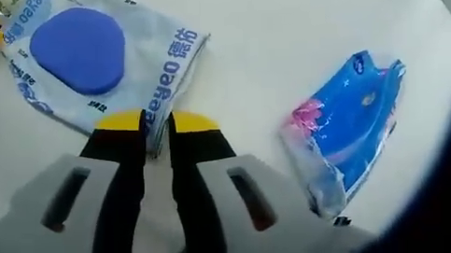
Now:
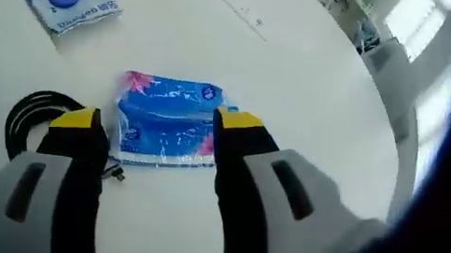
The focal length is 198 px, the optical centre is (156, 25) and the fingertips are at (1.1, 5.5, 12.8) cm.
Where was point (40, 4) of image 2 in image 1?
[68, 107]
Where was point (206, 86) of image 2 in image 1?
[355, 58]
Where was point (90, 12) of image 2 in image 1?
[168, 76]
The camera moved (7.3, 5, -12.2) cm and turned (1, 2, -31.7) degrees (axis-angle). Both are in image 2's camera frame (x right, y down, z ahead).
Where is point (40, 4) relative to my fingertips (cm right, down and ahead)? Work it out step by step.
In image 1: (68, 107)
Lens distortion: too large to triangulate
Estimated depth ≈ 24.7 cm
Right of the camera ≈ -16.6 cm
Down from the camera ≈ -3.1 cm
From the fingertips = (right, down, depth) − fingertips = (-16.6, -3.1, 24.7) − (1.1, 5.5, 12.8) = (-17.7, -8.6, 11.9) cm
If I closed now, would that point be between the fingertips? no
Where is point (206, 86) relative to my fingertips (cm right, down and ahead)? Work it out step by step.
In image 1: (355, 58)
Lens distortion: too large to triangulate
Estimated depth ≈ 23.6 cm
Right of the camera ≈ 6.4 cm
Down from the camera ≈ 7.7 cm
From the fingertips = (right, down, depth) − fingertips = (6.4, 7.7, 23.6) − (1.1, 5.5, 12.8) = (5.3, 2.2, 10.8) cm
If I closed now, would that point be between the fingertips? no
